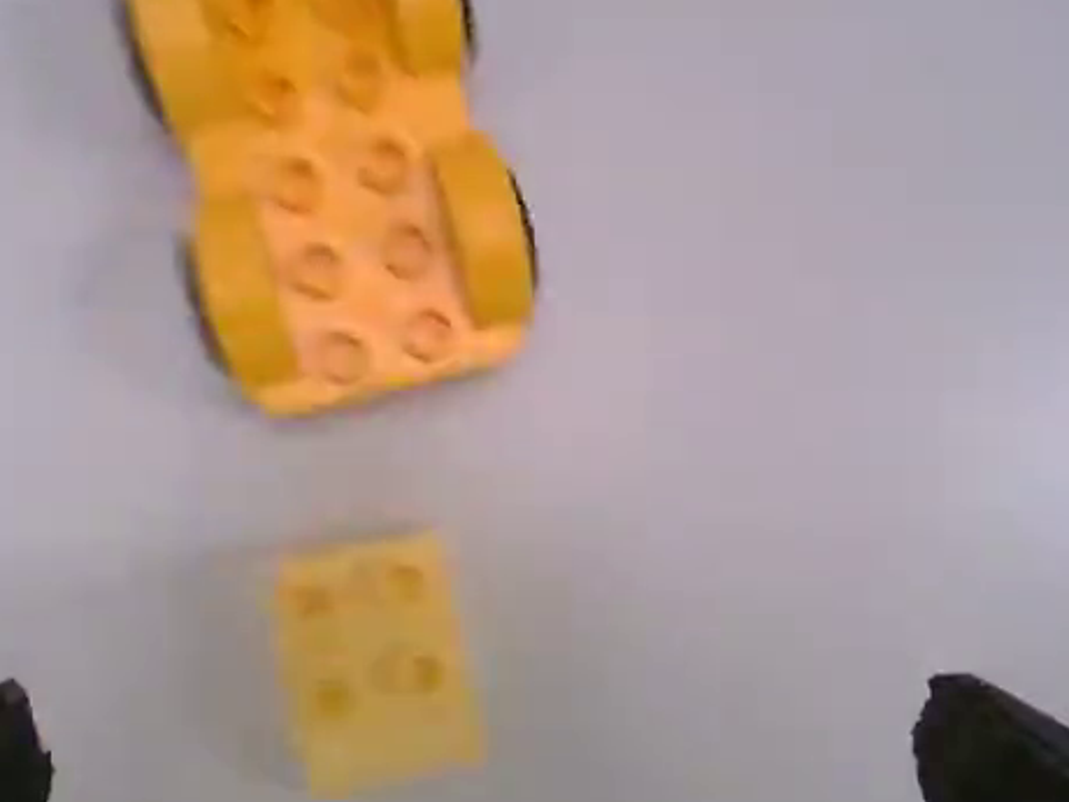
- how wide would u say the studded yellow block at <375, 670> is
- Roughly 3.2 cm.
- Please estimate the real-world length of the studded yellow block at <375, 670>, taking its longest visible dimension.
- Roughly 4.6 cm.
